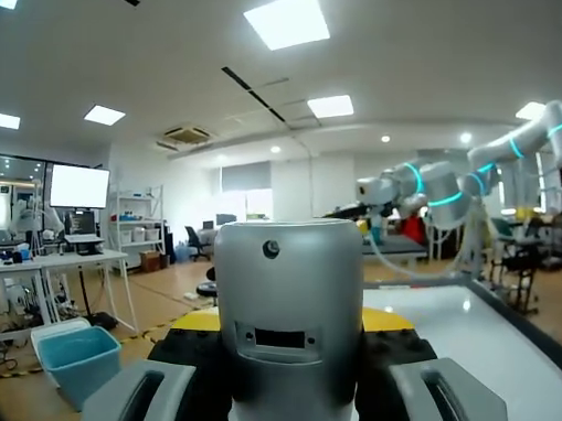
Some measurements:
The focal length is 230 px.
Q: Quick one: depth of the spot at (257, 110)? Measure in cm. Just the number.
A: 331.7
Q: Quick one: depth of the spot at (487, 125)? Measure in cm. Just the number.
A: 281.3
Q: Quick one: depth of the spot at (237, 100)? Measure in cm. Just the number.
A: 295.6
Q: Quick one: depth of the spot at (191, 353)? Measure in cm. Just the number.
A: 6.4
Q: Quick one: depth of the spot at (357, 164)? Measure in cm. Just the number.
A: 485.0
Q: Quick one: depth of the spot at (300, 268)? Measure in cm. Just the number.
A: 6.6
